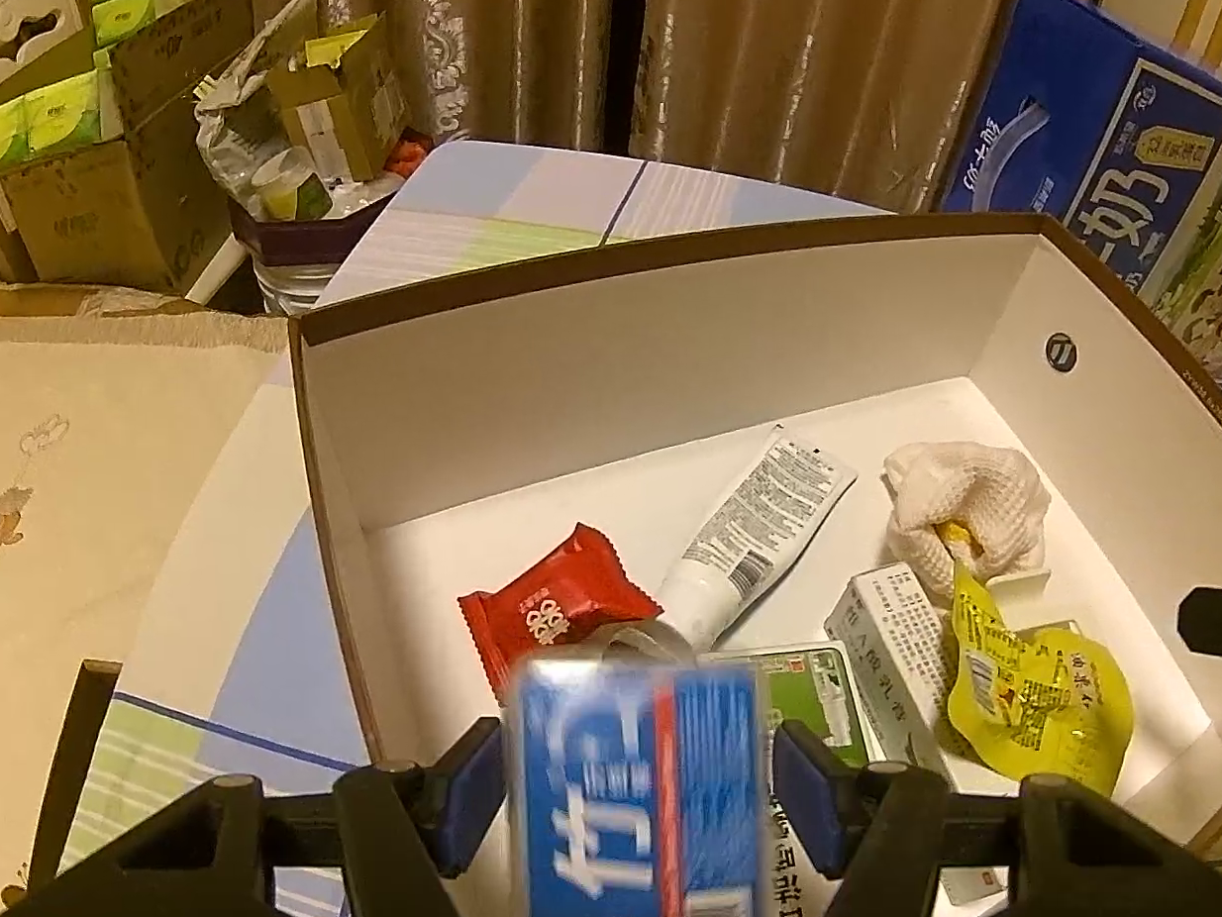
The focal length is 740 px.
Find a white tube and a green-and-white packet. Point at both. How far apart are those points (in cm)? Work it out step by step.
White tube: at (754, 530), depth ≈ 30.0 cm
Green-and-white packet: at (810, 688), depth ≈ 24.4 cm
Difference across the image ≈ 5.7 cm
Depth difference = 30.0 - 24.4 = 5.6 cm
Straight-line distance = sqrt(difference across the image^2 + depth difference^2) = sqrt(5.7^2 + 5.6^2) = 8.0 cm
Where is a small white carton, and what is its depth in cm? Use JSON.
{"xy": [893, 654], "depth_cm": 24.6}
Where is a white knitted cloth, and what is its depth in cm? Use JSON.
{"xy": [968, 511], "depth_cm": 28.0}
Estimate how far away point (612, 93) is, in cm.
123.4
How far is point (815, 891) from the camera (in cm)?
20.7
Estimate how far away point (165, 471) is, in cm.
63.3
